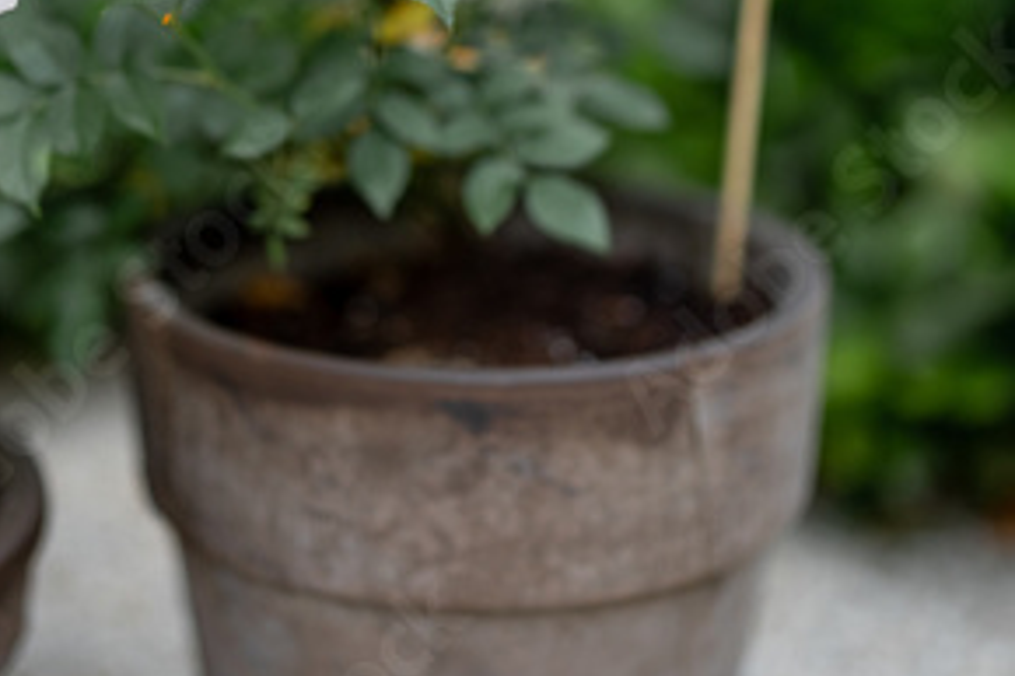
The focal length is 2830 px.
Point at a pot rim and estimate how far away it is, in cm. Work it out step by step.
Pixel: (502, 380)
Edge pixels: (145, 323), (824, 295)
Span in the image = √((824 − 145)² + (323 − 295)²) = 680 px
Real span ≈ 26.1 cm
Depth = focal length × real span ÷ span in the image = 2830 × 26.1 ÷ 680 = 108.6 cm
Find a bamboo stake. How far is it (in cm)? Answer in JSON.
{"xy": [743, 113], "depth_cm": 122.7}
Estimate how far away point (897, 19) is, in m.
1.517
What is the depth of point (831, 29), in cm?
154.9
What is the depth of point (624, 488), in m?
1.073
